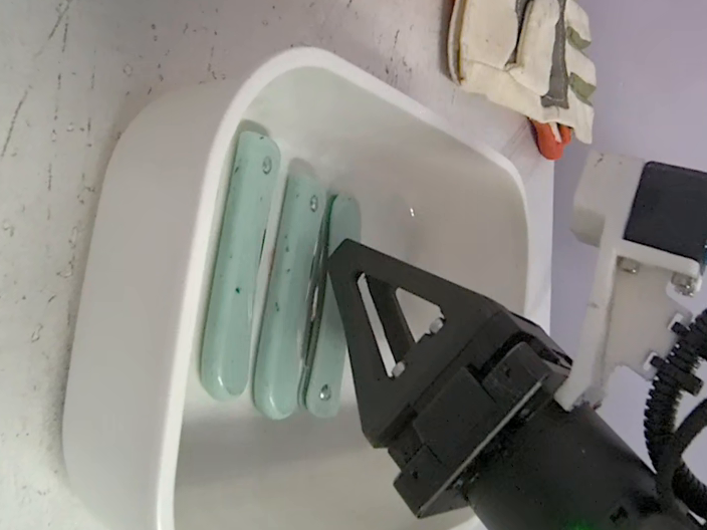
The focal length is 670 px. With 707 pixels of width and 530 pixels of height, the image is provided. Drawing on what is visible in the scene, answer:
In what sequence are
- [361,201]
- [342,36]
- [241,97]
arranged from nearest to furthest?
[241,97] → [342,36] → [361,201]

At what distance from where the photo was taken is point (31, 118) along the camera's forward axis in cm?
19.5

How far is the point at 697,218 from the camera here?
24.9 centimetres

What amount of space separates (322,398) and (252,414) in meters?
0.04

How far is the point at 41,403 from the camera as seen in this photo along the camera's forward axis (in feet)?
0.70

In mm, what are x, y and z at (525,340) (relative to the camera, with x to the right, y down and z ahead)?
(61, 24, 259)

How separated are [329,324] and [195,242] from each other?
0.500ft

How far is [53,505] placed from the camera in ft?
0.72

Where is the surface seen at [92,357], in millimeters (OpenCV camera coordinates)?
(-79, 25, 203)

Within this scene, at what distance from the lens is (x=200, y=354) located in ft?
0.88

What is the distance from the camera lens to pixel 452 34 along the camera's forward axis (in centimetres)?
39.9

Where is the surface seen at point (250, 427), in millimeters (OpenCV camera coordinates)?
(-46, 63, 298)

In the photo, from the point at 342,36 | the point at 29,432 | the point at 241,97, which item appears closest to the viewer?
the point at 241,97

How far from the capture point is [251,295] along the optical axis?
28.3 centimetres

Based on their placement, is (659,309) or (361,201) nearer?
(659,309)

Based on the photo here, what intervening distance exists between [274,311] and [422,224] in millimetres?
132

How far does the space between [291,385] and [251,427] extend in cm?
2.4

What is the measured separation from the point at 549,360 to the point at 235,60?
16.0 centimetres

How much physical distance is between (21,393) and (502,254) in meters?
0.26

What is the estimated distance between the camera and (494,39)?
0.43 m

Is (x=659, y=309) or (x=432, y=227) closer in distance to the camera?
(x=659, y=309)

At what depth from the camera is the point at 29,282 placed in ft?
0.66

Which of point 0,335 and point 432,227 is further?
point 432,227
